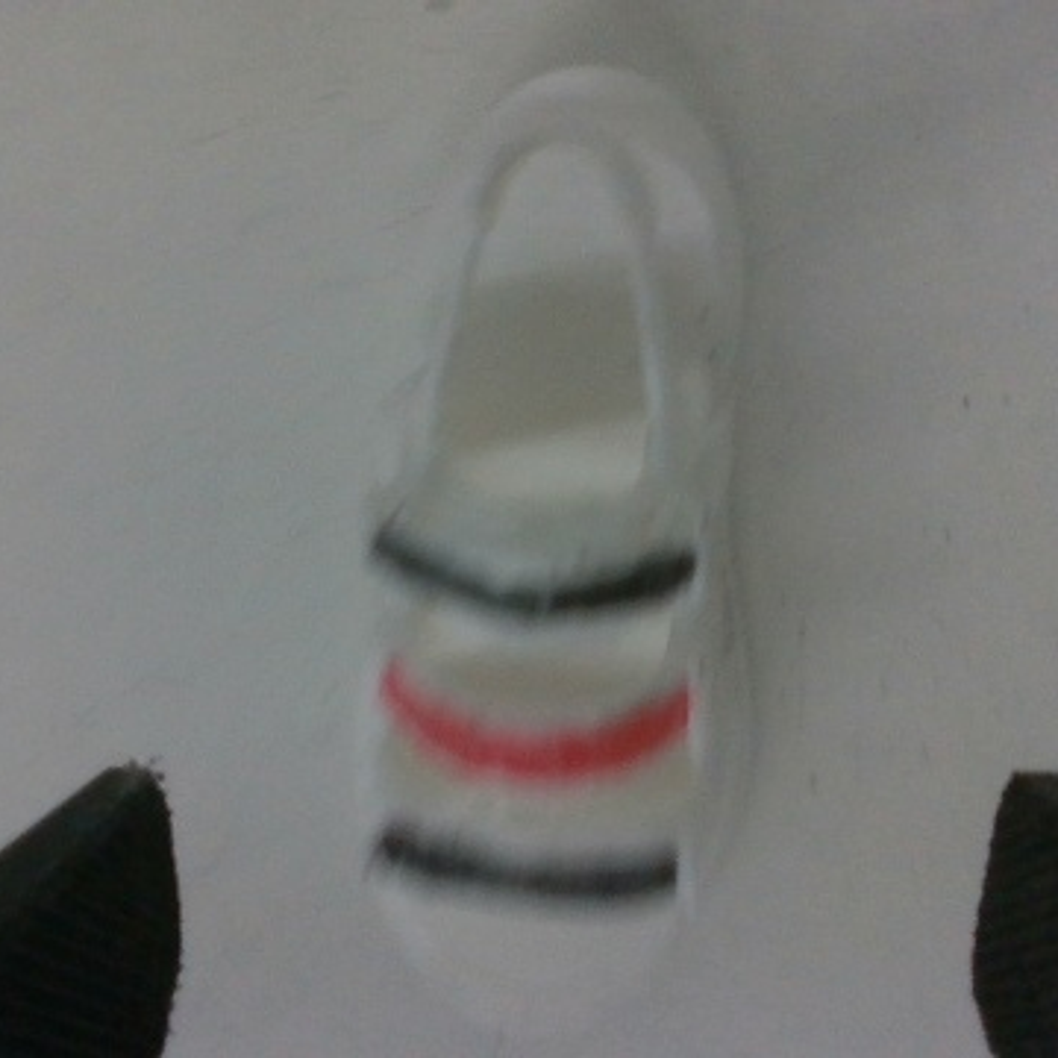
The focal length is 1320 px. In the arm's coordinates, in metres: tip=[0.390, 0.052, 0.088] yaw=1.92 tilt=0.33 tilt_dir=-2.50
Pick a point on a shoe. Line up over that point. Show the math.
Shoe: pixel (553, 589)
Going straight down, the gripper lands at: (580, 785)
Offset right in the image ≈ -0.004 m
Offset up in the image ≈ 0.023 m
Image right, in the arm's axes = (cos(yaw), sin(yaw)) = (cos(1.92), sin(1.92)) = (-0.342, 0.940)
Image up, in the arm's axes = (-sin(yaw), cos(yaw)) = (-0.940, -0.342)
Move = offset right × image right + offset up × image up = -0.004 × (-0.342, 0.940) + 0.023 × (-0.940, -0.342) = (-0.020, -0.012) m
Goal = tip + move = (0.390, 0.052) + (-0.020, -0.012) = (0.370, 0.040) m
Distance to move = √((-0.020)² + (-0.012)²) = 0.023 m
Lined up already (within 0.02 m)? 0.023 ≥ 0.02, so no
